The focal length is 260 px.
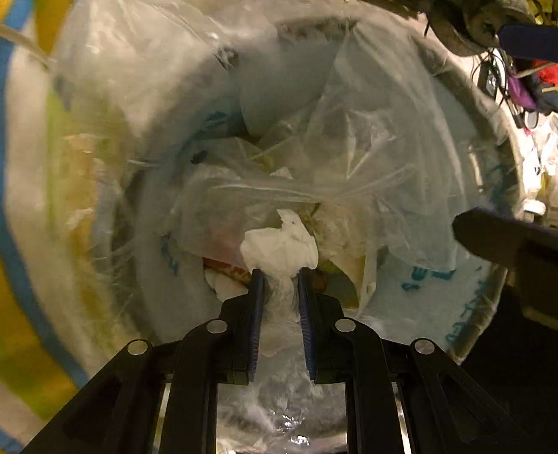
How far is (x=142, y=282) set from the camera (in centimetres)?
9.9

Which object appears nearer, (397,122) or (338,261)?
(397,122)

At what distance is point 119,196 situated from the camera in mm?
79

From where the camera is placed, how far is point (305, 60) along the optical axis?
0.09m

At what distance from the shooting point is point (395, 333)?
196 millimetres

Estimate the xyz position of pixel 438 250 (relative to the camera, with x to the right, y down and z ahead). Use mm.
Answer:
(103, 16, 145)

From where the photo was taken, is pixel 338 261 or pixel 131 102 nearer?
pixel 131 102

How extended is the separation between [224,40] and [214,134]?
0.04 meters

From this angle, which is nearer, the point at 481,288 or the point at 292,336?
the point at 292,336

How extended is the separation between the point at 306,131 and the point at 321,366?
109 mm

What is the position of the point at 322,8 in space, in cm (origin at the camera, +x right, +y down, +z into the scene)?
(1.8, -9.0, 7.9)

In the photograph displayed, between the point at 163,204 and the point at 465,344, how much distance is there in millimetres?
219

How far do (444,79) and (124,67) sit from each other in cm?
15.5

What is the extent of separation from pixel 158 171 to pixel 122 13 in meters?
0.07

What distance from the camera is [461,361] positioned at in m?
0.14

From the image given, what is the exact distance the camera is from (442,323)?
0.559 feet

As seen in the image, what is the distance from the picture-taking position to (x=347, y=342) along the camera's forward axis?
0.07m

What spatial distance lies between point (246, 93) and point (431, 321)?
210 mm

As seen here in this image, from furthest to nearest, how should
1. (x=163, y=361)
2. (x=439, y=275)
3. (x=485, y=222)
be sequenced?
(x=439, y=275)
(x=163, y=361)
(x=485, y=222)

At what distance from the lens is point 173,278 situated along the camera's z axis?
0.399 feet

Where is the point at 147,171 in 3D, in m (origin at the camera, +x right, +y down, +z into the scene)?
(-0.049, -0.020, 0.086)

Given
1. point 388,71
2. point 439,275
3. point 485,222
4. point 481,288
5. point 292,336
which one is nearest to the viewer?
point 485,222

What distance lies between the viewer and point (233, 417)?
0.11 metres
